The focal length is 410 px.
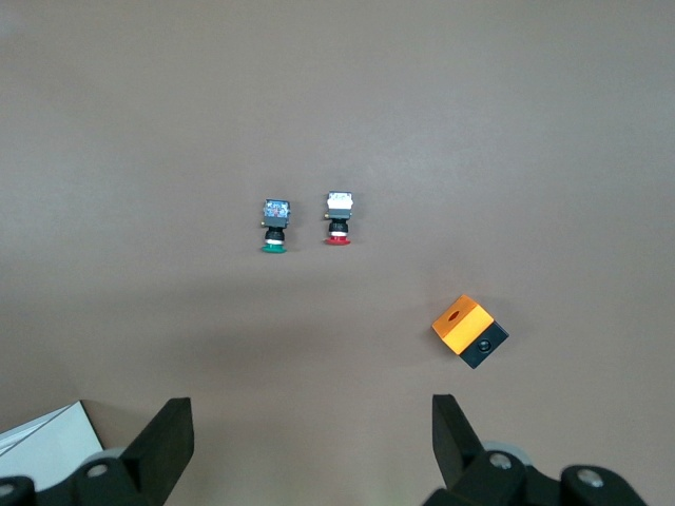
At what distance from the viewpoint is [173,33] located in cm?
60.4

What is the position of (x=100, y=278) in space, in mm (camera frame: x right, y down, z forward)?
(-383, 39, 648)

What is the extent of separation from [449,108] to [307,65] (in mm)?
222

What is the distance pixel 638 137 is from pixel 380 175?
1.286 ft

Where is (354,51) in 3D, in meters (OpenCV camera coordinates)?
(0.022, -0.302, 0.601)

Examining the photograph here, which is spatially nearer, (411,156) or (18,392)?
(411,156)

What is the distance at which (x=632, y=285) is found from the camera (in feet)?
2.080

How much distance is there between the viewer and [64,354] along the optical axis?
663 mm

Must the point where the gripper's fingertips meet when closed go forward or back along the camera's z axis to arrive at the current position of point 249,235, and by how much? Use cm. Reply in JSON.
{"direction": "forward", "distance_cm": 47.4}

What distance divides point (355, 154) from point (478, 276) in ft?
0.881

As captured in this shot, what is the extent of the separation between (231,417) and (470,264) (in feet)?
1.518

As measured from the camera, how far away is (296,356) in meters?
0.659

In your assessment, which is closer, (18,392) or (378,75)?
(378,75)

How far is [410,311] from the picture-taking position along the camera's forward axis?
0.646m

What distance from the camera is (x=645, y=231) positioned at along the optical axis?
0.623m

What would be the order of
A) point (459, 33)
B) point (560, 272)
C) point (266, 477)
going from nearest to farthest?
point (459, 33)
point (560, 272)
point (266, 477)

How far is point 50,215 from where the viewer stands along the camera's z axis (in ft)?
2.091

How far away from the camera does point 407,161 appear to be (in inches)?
24.39

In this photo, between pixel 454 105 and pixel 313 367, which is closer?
pixel 454 105

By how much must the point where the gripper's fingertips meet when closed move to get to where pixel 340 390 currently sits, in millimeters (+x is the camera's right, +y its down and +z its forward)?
(11, 162, 500)

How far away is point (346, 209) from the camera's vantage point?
603mm

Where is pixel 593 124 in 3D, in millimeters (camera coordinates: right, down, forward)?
(380, -195, 607)

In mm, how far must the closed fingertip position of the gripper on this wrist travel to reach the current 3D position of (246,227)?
502

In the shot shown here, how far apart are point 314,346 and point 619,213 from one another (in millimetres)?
516

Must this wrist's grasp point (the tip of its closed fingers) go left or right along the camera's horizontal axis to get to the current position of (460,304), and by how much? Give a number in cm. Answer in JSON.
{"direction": "right", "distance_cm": 19.4}

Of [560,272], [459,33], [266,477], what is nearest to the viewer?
[459,33]

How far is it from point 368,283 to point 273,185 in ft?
0.694
